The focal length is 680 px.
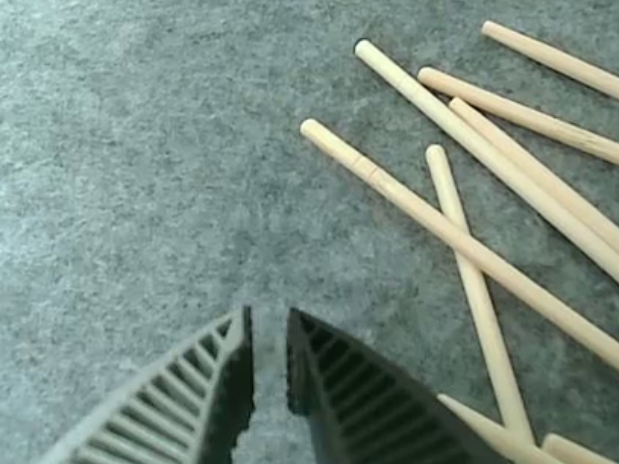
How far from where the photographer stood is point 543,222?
189 mm

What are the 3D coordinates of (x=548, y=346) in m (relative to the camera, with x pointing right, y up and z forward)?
(0.061, -0.029, 0.176)

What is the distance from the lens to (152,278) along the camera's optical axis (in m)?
0.19

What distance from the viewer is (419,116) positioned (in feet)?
0.68

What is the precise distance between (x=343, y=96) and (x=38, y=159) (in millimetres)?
94

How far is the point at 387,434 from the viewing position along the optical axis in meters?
0.10

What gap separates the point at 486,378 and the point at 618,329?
3.6 cm

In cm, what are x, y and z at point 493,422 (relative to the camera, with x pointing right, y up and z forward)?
(4.5, -4.7, 16.9)

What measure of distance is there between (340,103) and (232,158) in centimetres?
3.7

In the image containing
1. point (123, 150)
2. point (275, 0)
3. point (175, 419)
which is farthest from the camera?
point (275, 0)

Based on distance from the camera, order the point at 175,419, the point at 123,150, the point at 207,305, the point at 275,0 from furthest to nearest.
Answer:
the point at 275,0 > the point at 123,150 > the point at 207,305 > the point at 175,419

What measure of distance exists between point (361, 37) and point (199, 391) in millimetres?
146

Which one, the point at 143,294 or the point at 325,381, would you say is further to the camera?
the point at 143,294

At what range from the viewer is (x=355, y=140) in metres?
0.20

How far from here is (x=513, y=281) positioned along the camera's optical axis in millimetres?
178

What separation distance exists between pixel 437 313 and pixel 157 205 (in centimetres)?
8.5

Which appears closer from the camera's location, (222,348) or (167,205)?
(222,348)

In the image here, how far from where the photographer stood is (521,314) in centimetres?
17.9

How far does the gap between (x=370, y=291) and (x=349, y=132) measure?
0.05 m

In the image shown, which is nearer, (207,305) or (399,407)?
(399,407)

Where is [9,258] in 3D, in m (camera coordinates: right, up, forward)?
(-0.084, -0.007, 0.194)

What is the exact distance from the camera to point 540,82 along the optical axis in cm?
20.9

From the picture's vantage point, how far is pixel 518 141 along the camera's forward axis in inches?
7.89
